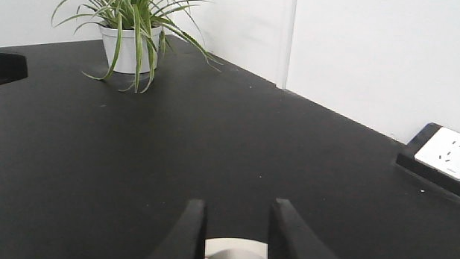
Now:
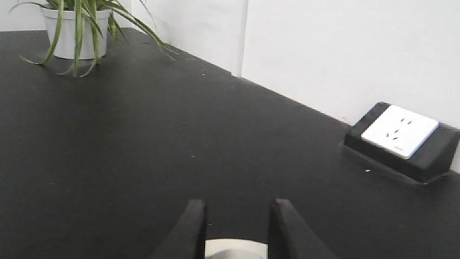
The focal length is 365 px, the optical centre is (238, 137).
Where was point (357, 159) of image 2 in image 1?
[410, 179]
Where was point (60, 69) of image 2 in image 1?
[121, 85]
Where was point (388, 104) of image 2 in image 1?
[439, 126]
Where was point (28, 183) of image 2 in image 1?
[126, 204]
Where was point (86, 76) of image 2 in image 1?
[144, 92]
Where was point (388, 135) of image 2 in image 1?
[440, 157]
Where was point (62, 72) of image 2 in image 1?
[124, 88]
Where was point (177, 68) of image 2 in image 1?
[225, 80]
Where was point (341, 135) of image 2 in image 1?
[392, 153]
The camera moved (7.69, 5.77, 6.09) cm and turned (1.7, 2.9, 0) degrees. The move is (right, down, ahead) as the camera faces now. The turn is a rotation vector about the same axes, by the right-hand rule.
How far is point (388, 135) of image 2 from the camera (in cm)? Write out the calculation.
Match in image 1: (440, 157)
Lens distortion: small
With the camera's turn undone = (440, 157) rotated by (-1.7, -2.9, 0) degrees = (417, 167)
Disparity in y = 167 - 135 = 32 px
Pixels from centre = 167 - 137 = 30 px
Depth = (focal length * move down - pixels from centre * move ahead) / disparity = (365 * 5.77 - 30 * 6.09) / 32 = (2106.05 - 182.7) / 32 = 1923.35 / 32 = 60.1 cm
